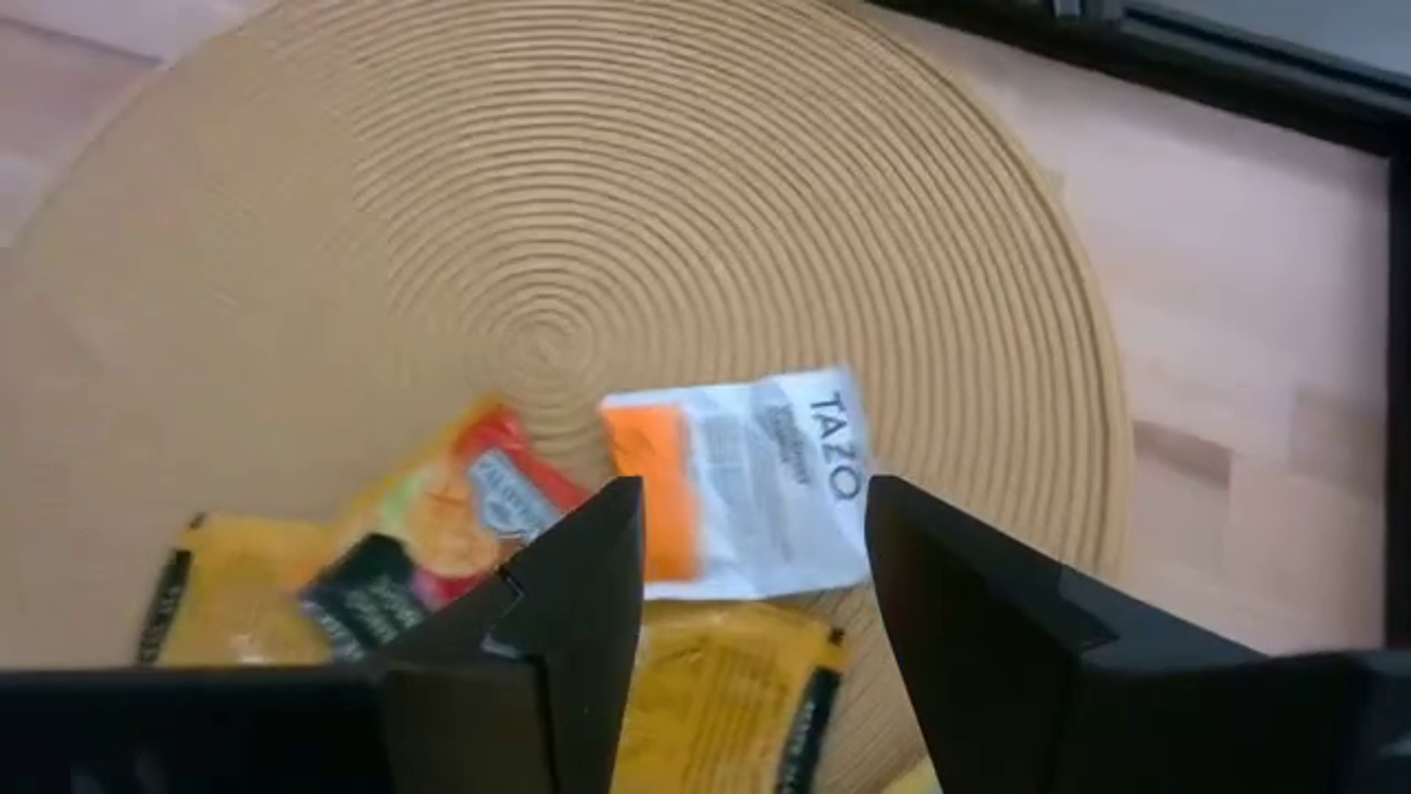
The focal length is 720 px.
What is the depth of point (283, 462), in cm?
21.6
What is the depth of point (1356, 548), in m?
0.221
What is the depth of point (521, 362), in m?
0.231
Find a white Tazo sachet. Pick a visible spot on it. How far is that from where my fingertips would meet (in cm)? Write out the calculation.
Where the fingertips would meet: at (771, 513), depth ≈ 10.9 cm
White Tazo sachet: at (746, 453), depth ≈ 22.0 cm
Ahead = object depth − fingertip depth = 22.0 − 10.9 = 11.1 cm
Right of the fingertips ≈ 0.3 cm
Down from the fingertips ≈ 0.0 cm
Total distance = √(ahead² + right² + down²) = √(11.1² + 0.3² + 0.0²) = 11.1 cm
